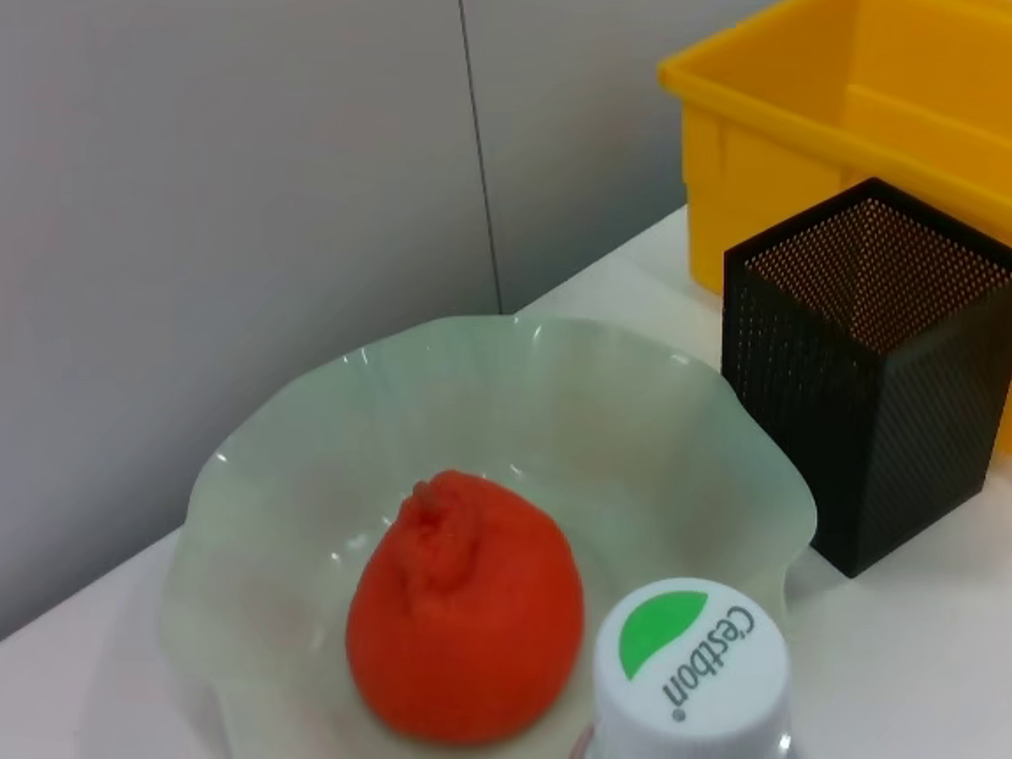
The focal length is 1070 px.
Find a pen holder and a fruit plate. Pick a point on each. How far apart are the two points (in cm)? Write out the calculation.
Pen holder: at (875, 318), depth ≈ 42.4 cm
Fruit plate: at (607, 426), depth ≈ 42.2 cm
Difference across the image ≈ 11.4 cm
Depth difference = 42.4 − 42.2 = 0.2 cm
Distance = √(difference across the image² + depth difference²) = √(11.4² + 0.2²) = 11.4 cm
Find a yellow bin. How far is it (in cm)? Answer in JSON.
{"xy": [907, 78], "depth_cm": 51.7}
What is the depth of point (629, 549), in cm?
40.6
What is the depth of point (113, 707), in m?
0.385
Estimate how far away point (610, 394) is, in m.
0.421
